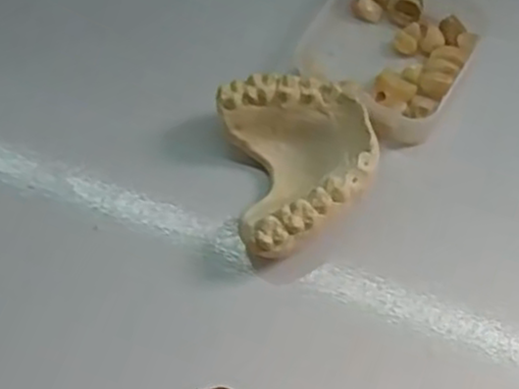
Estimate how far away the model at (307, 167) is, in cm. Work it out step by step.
Opposite edges: (276, 73), (276, 261)
Actual size ≈ 6.2 cm
Apparent size = 261 - 73 = 188 px
Focal length ≈ 750 px
Distance from the camera = focal length · actual size / apparent size = 750 · 6.2 / 188 = 24.7 cm
